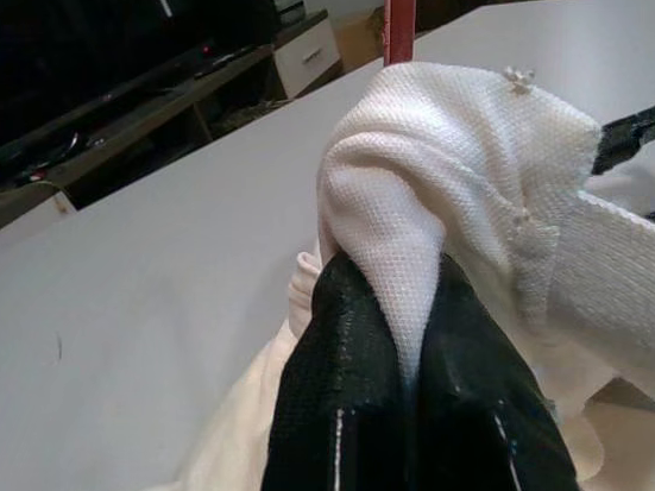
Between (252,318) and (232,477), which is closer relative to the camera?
(232,477)

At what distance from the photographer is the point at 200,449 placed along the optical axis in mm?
237

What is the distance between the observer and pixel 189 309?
339mm

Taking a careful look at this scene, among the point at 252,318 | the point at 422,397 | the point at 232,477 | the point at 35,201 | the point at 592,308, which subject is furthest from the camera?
the point at 35,201

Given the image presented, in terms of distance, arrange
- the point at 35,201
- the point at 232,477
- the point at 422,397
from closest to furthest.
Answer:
the point at 422,397
the point at 232,477
the point at 35,201

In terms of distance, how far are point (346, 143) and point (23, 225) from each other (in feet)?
4.063

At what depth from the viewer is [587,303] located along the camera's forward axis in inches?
3.19

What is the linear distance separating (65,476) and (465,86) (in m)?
0.274

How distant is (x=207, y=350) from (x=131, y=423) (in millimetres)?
55

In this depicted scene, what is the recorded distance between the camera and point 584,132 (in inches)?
3.00

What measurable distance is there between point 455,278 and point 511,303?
0.023m

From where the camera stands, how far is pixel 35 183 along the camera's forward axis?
1.156 m

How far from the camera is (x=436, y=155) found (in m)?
0.076

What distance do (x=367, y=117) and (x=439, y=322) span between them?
1.42 inches

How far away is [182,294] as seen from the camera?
35.8 centimetres

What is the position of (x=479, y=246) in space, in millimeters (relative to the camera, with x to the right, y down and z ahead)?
(26, 0, 82)

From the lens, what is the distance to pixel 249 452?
22.4 cm

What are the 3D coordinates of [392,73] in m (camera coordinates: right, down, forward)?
(0.011, -0.030, 0.082)

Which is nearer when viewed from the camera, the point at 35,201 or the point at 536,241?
the point at 536,241

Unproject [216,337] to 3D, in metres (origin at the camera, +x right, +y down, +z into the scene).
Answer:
(-0.068, 0.057, 0.305)

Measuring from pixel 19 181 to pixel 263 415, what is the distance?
1.214m

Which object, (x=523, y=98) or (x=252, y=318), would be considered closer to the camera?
(x=523, y=98)

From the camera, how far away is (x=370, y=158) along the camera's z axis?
77mm
